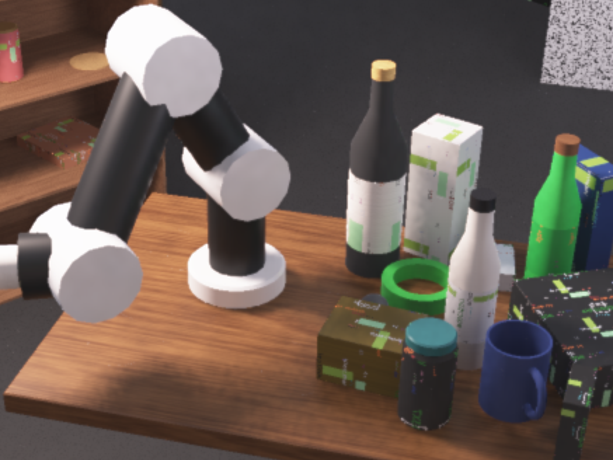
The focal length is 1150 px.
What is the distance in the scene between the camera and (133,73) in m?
1.31

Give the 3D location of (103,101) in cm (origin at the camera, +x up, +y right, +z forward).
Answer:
(32.6, -51.6, 292.0)

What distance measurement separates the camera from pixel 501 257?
5.209ft

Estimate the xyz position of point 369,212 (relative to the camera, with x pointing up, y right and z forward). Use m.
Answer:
(0.023, 0.085, 1.536)

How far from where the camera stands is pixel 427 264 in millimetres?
1578

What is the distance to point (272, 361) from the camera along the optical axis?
1.42 metres

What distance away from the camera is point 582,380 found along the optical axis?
1.25m

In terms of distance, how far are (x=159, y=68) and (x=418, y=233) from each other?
49.9cm

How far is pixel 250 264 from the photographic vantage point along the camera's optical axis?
4.975 feet

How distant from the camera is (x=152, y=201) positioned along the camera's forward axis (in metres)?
1.76

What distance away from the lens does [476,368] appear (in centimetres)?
141.4

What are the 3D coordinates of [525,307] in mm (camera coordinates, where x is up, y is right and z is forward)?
(-98, 276, 1447)

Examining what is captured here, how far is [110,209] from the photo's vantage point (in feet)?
4.25
